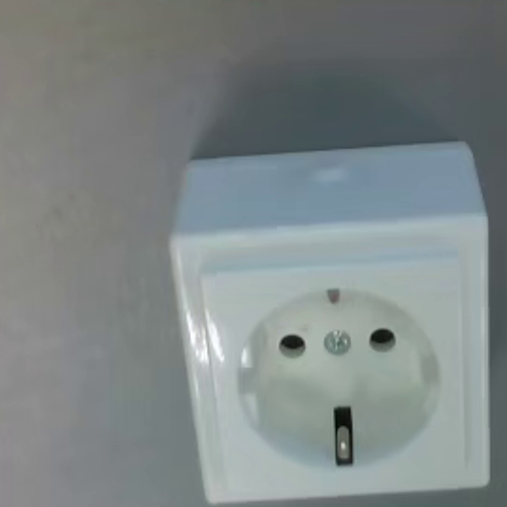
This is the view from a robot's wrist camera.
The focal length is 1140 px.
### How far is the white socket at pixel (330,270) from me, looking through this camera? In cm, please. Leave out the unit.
22

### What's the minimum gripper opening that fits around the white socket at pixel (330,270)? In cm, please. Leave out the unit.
6

